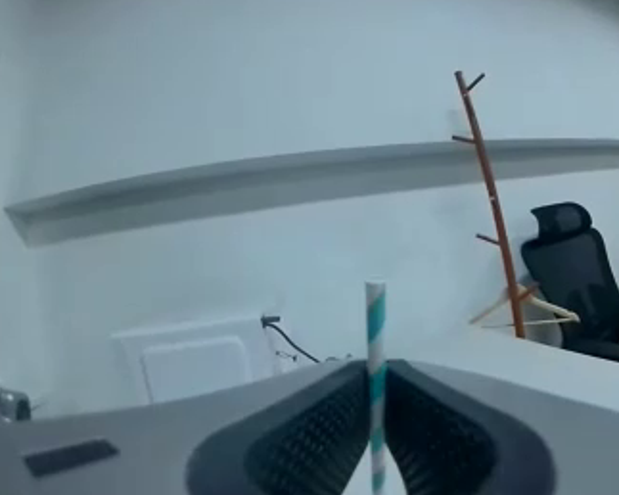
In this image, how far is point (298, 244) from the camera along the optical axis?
1119 mm

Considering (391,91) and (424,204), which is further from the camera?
(424,204)

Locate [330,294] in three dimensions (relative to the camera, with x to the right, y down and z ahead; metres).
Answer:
(0.077, 0.180, 1.107)

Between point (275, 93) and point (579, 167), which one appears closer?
point (275, 93)

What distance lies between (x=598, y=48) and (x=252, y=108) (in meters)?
2.425

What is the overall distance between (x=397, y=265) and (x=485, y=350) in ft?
1.625

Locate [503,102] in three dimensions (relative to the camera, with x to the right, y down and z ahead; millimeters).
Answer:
(883, -677, 1053)

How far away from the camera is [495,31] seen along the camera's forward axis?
109.1 cm

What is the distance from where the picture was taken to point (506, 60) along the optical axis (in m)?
1.078

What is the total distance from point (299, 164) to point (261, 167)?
0.480 feet

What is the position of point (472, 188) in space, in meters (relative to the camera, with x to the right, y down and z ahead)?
(0.735, -0.262, 1.160)

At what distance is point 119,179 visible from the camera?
0.983 m

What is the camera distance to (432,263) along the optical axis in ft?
3.699

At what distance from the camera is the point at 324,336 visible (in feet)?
3.589

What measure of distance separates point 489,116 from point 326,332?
1.166 meters

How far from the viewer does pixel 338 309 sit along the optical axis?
1103 millimetres

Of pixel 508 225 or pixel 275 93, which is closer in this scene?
pixel 275 93

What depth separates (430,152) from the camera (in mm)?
1127

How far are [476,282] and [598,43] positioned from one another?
213.6 centimetres

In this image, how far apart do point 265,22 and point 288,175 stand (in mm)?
685

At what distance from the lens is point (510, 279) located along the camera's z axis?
2.800 feet
